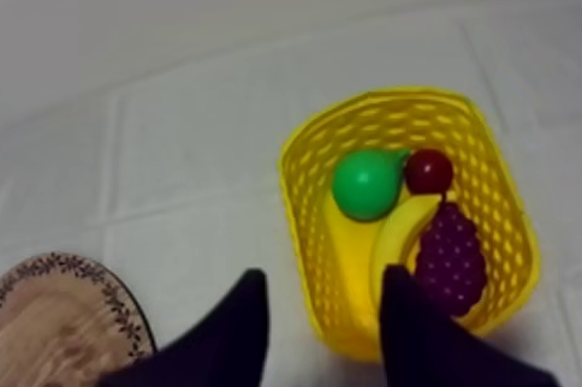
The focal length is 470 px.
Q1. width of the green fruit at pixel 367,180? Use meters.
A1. Looks like 0.060m.

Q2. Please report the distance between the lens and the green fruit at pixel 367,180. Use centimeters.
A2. I'd estimate 41.3cm.

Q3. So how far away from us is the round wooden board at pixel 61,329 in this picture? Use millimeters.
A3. Roughly 435mm from the viewpoint.

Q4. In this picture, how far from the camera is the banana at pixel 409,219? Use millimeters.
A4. The depth is 410mm.

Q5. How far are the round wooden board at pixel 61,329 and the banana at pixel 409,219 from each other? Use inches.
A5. 15.7in

